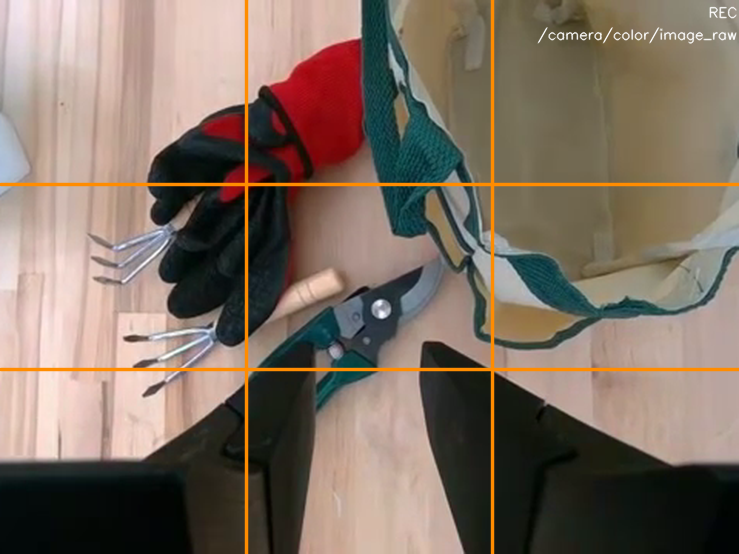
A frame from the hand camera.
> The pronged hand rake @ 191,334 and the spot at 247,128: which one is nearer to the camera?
spot at 247,128
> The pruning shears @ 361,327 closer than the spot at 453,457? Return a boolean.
False
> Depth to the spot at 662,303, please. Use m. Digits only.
0.171
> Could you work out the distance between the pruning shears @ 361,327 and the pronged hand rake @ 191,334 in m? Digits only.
0.125
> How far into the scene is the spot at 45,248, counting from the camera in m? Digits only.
0.371
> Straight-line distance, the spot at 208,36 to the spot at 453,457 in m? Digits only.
0.370
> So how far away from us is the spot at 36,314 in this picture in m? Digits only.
0.369
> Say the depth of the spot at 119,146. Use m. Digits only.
0.367
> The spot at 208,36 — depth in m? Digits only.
0.361
